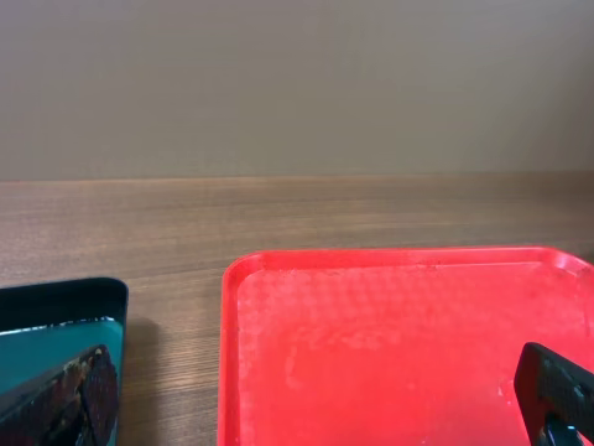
| point-to-point distance the spot at x=208, y=254–the spot at x=210, y=410 (mm) | 188 |
| distance from camera to the spot at x=561, y=211 (mm) | 597 |
| range to the spot at x=416, y=112 (mm) | 623 |
